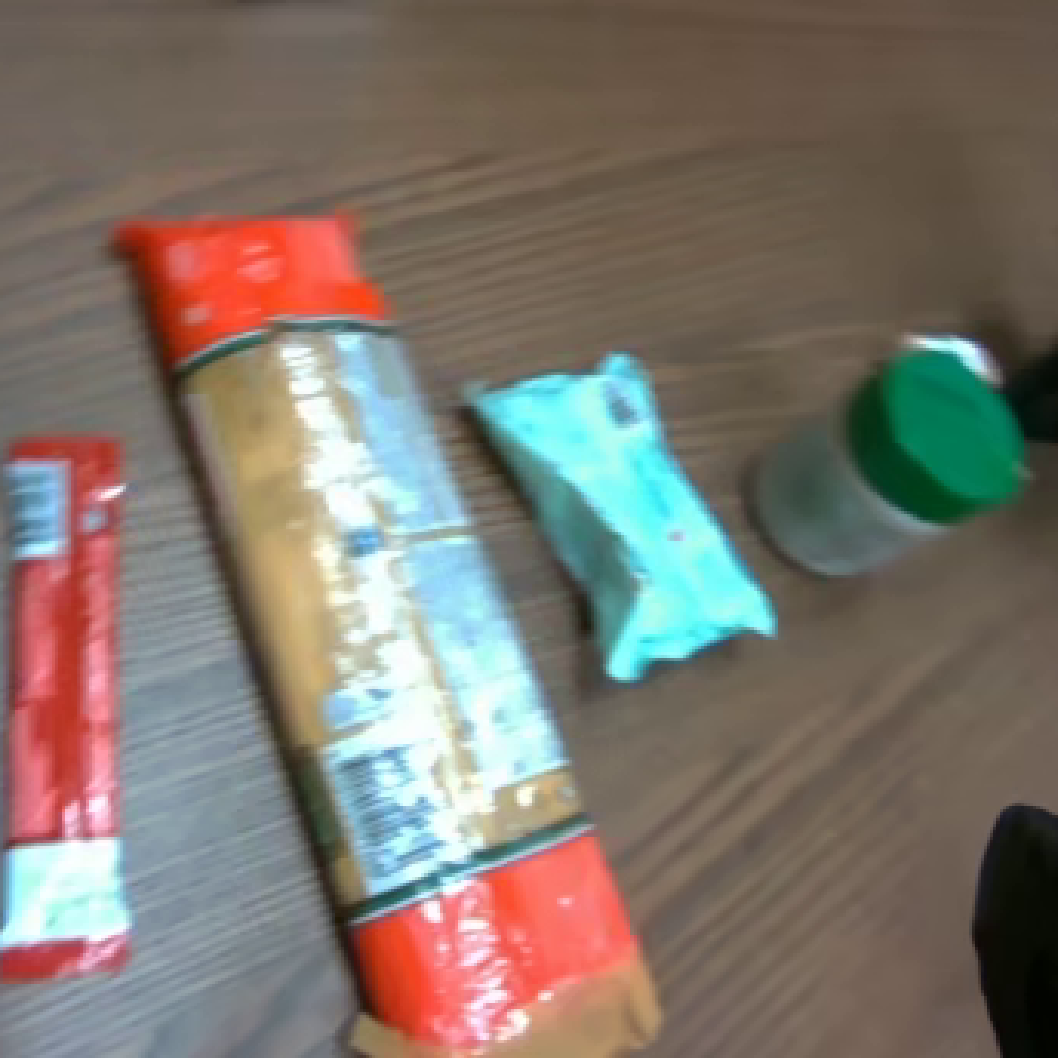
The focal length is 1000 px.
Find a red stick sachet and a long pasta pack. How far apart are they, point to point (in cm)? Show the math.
Red stick sachet: pixel (63, 705), depth: about 28.4 cm
Long pasta pack: pixel (373, 659), depth: about 30.4 cm
Offset in the image plane: about 8.8 cm
Depth offset = 30.4 - 28.4 = 2.0 cm
Distance = sqrt(offset in the image plane^2 + depth offset^2) = sqrt(8.8^2 + 2.0^2) = 9.0 cm
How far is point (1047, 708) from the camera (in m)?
0.453
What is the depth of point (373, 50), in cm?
45.9
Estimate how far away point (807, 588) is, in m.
0.427
